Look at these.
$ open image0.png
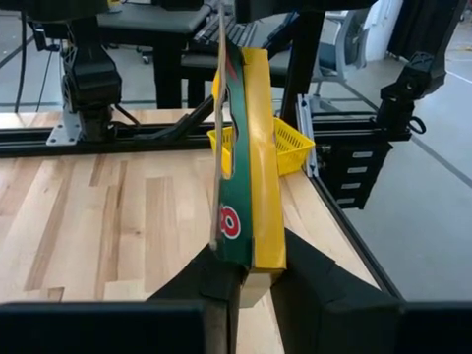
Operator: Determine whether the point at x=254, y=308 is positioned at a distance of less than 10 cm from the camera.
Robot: Nope
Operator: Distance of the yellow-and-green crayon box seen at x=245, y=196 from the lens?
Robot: Estimated at 8.4 cm.
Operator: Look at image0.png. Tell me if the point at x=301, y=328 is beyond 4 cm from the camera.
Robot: Yep
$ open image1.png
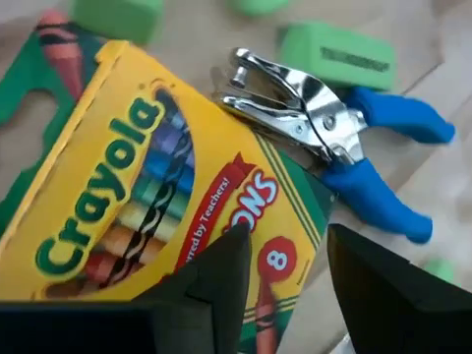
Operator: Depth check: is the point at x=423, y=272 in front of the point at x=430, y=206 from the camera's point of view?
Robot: Yep
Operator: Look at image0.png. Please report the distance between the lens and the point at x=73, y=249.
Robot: Estimated at 39.0 cm.
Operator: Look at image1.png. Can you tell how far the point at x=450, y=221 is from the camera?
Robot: It's 15.9 cm away.
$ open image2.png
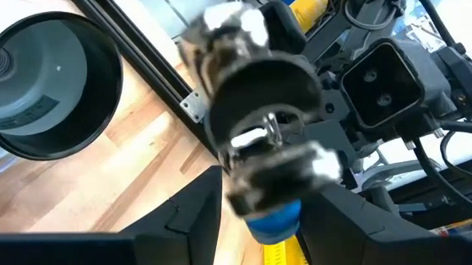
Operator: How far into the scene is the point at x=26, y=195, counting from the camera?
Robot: Approximately 28.0 cm.
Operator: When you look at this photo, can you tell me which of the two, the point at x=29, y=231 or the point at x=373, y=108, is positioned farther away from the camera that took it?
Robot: the point at x=29, y=231
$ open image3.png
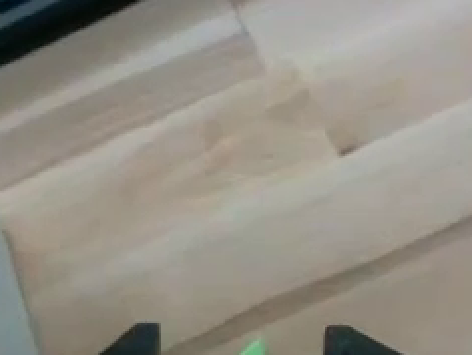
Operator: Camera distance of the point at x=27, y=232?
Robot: The point at x=27, y=232 sits about 24.0 cm away.
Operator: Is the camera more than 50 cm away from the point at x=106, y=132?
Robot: Nope
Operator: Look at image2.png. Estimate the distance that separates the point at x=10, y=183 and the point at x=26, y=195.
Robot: I'd say 2.0 cm.
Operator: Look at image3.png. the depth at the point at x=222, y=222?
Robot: 23.3 cm.
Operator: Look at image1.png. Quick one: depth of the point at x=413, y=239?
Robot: I'd estimate 14.3 cm.
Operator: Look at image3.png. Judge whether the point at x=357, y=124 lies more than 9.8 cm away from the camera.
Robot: Yep
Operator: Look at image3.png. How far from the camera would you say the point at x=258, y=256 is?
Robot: Roughly 22.7 cm.
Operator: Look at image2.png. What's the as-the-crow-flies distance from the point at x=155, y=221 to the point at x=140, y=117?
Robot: The distance is about 41.5 cm.
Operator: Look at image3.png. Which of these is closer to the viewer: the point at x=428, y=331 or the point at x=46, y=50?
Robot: The point at x=428, y=331 is the nearer one.
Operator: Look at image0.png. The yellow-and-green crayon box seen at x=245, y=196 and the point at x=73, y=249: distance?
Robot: About 37.9 cm apart.
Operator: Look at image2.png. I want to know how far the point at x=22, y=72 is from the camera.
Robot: Somewhere near 25.2 cm.
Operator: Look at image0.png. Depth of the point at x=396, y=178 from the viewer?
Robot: Around 209.2 cm.
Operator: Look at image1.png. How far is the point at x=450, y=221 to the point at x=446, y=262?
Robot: 2.2 cm or so.
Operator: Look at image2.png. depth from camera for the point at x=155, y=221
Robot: Around 6.3 cm.
